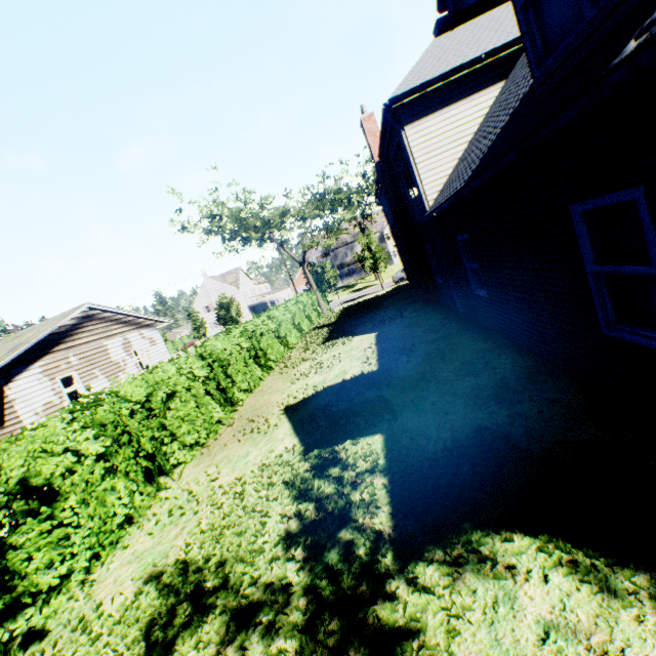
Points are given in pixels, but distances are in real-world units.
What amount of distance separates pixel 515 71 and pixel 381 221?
191ft

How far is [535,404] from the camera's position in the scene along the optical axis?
4.86 meters

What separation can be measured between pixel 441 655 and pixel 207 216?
3004 centimetres

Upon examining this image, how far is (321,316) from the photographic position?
29.5m

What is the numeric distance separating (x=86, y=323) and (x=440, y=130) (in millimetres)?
19243

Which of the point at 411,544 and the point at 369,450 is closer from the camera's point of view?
the point at 411,544

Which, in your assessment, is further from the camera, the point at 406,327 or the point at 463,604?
the point at 406,327

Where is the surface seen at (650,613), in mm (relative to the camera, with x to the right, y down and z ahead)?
(2029, 1797, 2064)

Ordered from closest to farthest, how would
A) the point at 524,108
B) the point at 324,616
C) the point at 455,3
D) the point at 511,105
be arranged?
the point at 324,616 < the point at 455,3 < the point at 524,108 < the point at 511,105

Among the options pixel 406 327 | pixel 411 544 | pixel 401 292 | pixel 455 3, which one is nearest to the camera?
pixel 411 544

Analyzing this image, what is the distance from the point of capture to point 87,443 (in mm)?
5828

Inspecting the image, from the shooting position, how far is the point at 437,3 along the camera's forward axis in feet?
14.0

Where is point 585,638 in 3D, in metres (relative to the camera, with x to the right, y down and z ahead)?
(1.63, 1.96, 2.07)

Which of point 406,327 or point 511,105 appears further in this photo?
point 406,327

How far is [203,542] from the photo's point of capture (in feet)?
15.6

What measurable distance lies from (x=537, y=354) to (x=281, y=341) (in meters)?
12.9

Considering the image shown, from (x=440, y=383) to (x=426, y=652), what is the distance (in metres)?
4.77

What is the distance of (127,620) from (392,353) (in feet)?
26.8

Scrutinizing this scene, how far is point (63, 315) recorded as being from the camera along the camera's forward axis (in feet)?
56.7

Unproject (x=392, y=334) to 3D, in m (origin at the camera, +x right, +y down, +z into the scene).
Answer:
(2.40, 0.25, 12.31)

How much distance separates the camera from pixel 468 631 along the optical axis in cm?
241

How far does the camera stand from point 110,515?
5.73m

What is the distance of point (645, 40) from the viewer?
2.08 m
